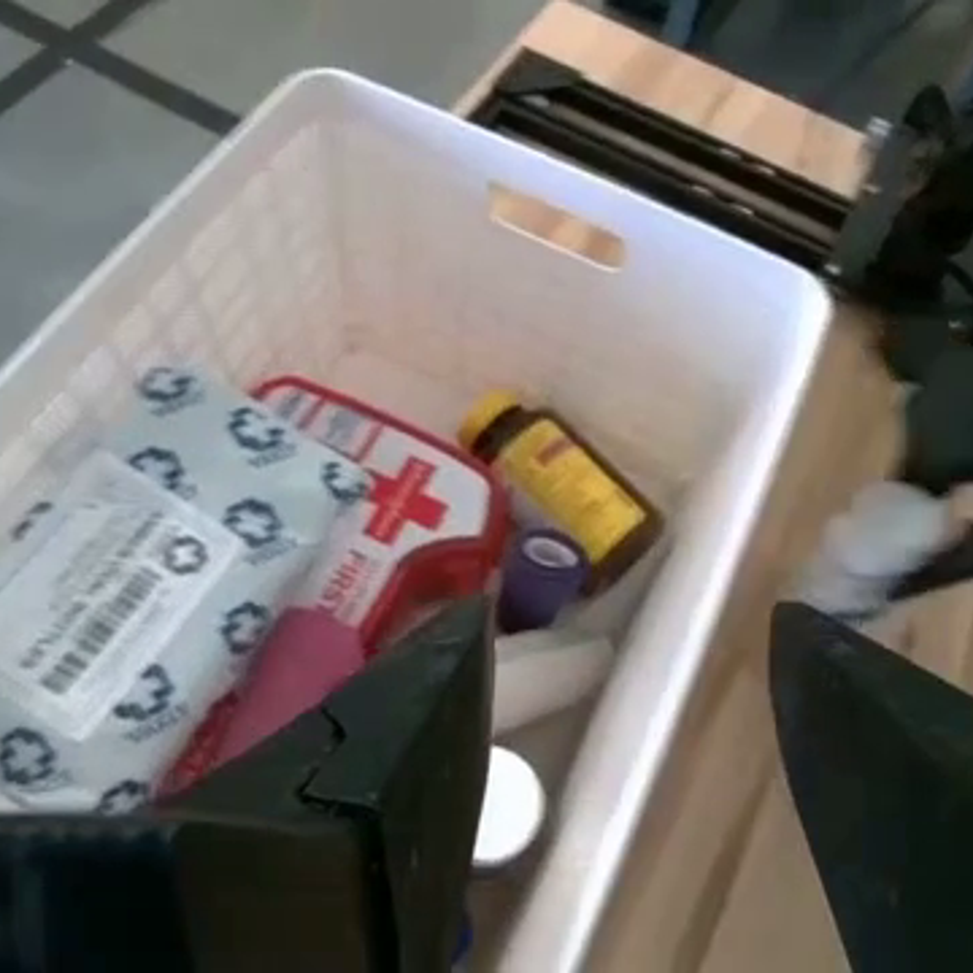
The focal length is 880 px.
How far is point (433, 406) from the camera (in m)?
0.61
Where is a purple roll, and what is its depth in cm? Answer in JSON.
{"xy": [544, 571], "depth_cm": 47.3}
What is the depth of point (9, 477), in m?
0.36
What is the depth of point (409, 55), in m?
1.92
